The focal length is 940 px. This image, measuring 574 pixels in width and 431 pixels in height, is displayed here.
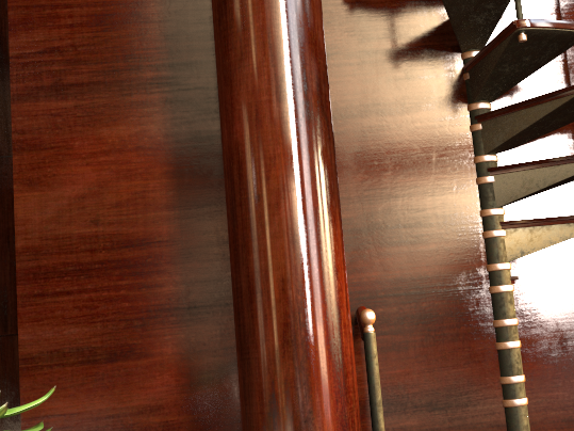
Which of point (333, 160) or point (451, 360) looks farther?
point (451, 360)

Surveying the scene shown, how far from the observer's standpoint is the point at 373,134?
2877 millimetres

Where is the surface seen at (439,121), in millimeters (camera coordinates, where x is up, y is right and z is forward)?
(292, 472, 2892)

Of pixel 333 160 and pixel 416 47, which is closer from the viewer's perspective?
pixel 333 160

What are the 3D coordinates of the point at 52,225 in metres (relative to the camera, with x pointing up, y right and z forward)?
(-0.03, -0.67, 2.80)

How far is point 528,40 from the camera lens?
8.47 feet

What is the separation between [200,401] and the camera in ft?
9.03

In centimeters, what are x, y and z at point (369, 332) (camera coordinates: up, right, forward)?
(-32, 23, 262)

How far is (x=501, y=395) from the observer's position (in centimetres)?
279

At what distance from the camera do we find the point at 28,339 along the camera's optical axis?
108 inches

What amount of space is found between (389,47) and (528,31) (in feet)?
1.72

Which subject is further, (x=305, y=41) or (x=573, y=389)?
(x=573, y=389)

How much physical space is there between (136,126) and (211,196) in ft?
1.00

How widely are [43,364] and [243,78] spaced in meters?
0.99

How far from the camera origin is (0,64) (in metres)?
3.42

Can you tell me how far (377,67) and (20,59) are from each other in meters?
1.06

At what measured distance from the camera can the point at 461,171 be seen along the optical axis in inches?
113

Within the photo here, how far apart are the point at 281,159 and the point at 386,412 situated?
2.75 ft

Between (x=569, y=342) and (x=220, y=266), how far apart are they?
107 cm

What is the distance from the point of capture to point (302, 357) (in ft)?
7.87

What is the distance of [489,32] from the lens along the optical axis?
282 centimetres
